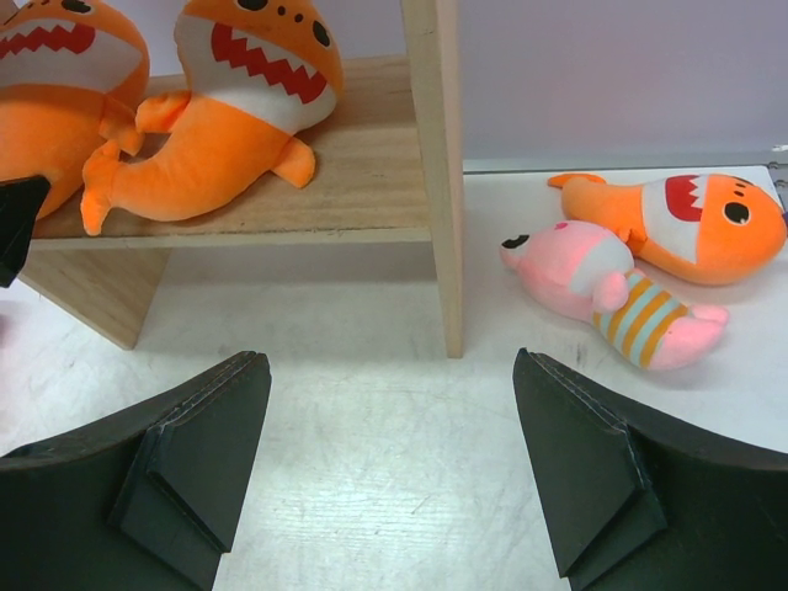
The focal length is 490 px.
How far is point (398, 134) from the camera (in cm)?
37.3
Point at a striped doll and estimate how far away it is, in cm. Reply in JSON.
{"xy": [575, 267], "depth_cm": 43.7}
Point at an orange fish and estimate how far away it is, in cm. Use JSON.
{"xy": [709, 228], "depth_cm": 43.2}
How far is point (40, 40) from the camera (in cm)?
35.4
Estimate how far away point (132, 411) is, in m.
0.094
